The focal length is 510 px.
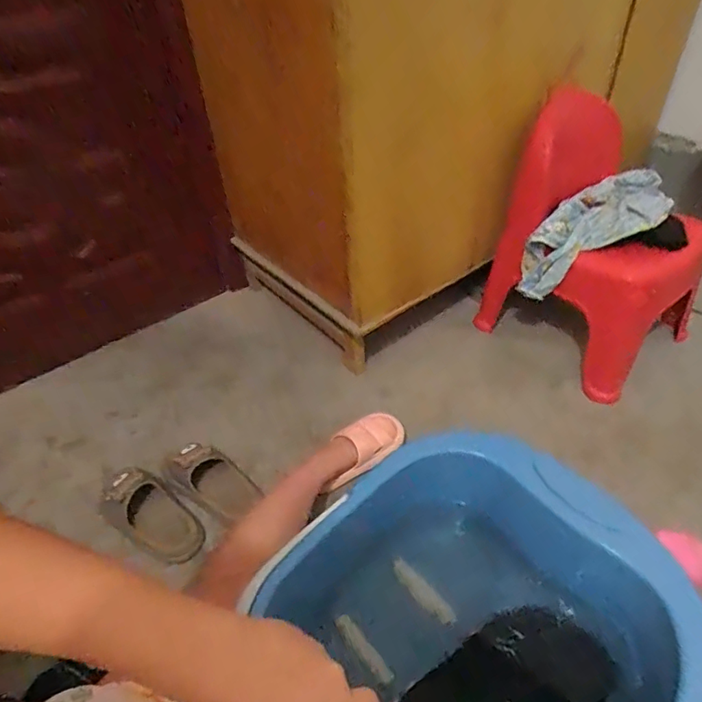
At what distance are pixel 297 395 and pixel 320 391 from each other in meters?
0.056

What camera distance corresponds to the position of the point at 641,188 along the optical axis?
1177mm

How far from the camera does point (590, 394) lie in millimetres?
1178

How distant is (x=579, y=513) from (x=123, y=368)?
3.238 ft

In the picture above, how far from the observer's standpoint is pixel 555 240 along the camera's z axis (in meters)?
1.088

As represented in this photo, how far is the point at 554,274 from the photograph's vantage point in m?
1.125

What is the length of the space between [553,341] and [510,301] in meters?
0.139

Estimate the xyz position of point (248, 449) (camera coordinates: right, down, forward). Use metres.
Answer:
(-0.220, 0.211, 1.090)

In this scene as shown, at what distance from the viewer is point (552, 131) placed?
1157 mm

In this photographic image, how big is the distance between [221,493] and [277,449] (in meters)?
0.155

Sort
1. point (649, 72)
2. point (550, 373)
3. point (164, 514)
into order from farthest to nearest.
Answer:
point (649, 72) > point (550, 373) > point (164, 514)

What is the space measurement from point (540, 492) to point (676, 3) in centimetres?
137.8

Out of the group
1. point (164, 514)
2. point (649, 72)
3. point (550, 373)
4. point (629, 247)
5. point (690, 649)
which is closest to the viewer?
point (690, 649)

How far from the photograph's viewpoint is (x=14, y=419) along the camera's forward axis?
1108mm

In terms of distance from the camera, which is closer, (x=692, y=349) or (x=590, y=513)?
(x=590, y=513)

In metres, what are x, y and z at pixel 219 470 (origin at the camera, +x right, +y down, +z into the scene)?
(-0.259, 0.236, 1.004)

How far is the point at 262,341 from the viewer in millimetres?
1158

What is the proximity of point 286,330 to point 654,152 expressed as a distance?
1259 millimetres

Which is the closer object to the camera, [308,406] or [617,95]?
[308,406]

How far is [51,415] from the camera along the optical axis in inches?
43.81

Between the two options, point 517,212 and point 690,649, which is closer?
point 690,649

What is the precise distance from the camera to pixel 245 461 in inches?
42.52

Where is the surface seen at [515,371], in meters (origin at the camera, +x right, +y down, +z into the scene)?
(0.395, 0.051, 1.233)
